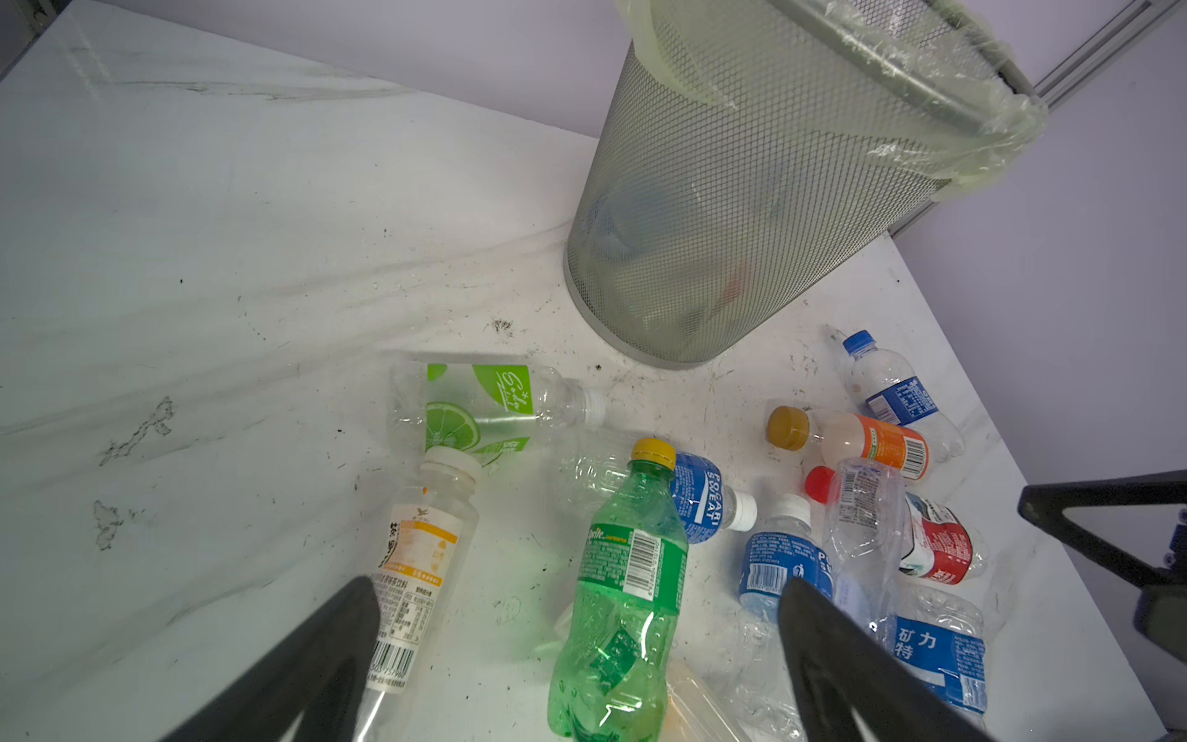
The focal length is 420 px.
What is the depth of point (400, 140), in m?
0.456
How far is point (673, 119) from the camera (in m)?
0.256
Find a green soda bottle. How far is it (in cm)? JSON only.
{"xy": [608, 694], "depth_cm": 21.0}
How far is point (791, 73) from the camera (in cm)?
19.6
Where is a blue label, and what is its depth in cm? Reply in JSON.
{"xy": [946, 655], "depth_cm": 31.6}
